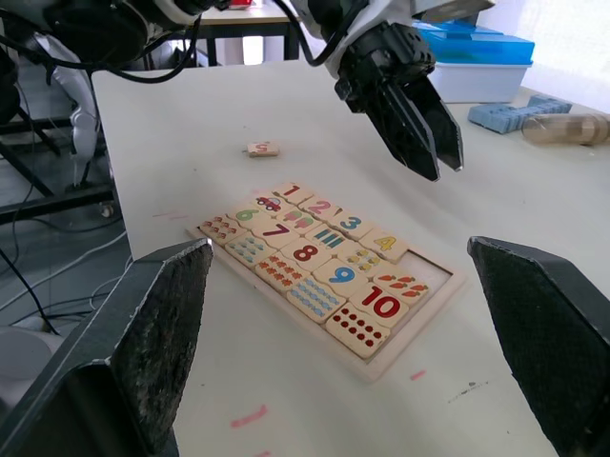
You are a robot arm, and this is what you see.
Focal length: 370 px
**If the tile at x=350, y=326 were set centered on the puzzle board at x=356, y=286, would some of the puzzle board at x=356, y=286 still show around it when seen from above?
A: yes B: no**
A

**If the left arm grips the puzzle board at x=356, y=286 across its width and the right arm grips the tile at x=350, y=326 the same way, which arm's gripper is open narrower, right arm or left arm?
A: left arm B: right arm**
B

